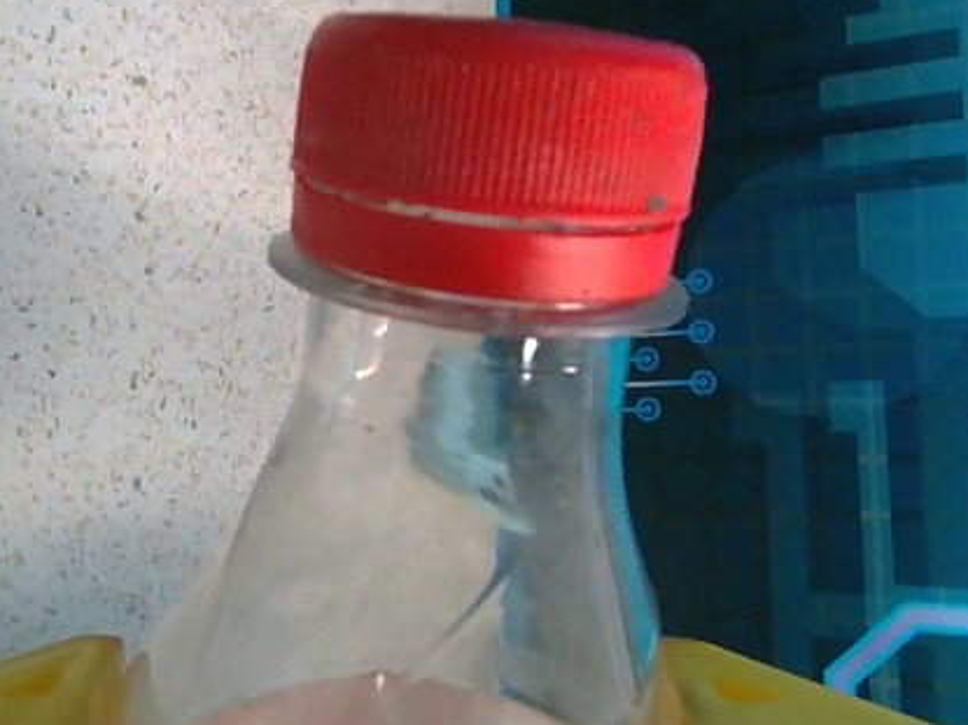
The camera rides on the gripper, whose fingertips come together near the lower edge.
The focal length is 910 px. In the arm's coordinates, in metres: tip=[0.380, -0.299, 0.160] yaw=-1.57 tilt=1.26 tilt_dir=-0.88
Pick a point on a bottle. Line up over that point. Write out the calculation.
Bottle: at (393, 705)
Going straight down, the gripper lands at: (380, 693)
Offset right in the image ≈ -0.017 m
Offset up in the image ≈ 0.002 m
Image right, in the arm's axes = (cos(yaw), sin(yaw)) = (cos(-1.57), sin(-1.57)) = (0.001, -1.000)
Image up, in the arm's axes = (-sin(yaw), cos(yaw)) = (1.000, 0.001)
Move = offset right × image right + offset up × image up = -0.017 × (0.001, -1.000) + 0.002 × (1.000, 0.001) = (0.002, 0.017) m
Target = tip + move = (0.380, -0.299) + (0.002, 0.017) = (0.382, -0.282) m
Distance to move = √(0.002² + 0.017²) = 0.017 m
Already lined up (within 0.02 m)? 0.017 < 0.02, so yes
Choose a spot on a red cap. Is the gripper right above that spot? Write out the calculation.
Red cap: at (511, 162)
Going straight down, the gripper lands at: (380, 693)
Offset right in the image ≈ -0.032 m, after correcting for the viewing angle (in raw pixels, the point is right of the landing spot)
Offset up in the image ≈ 0.041 m
Image right, in the arm's axes = (cos(yaw), sin(yaw)) = (cos(-1.57), sin(-1.57)) = (0.001, -1.000)
Image up, in the arm's axes = (-sin(yaw), cos(yaw)) = (1.000, 0.001)
Move = offset right × image right + offset up × image up = -0.032 × (0.001, -1.000) + 0.041 × (1.000, 0.001) = (0.041, 0.032) m
Target = tip + move = (0.380, -0.299) + (0.041, 0.032) = (0.421, -0.267) m
Distance to move = √(0.041² + 0.032²) = 0.052 m
Lined up (within 0.02 m)? 0.052 ≥ 0.02, so no
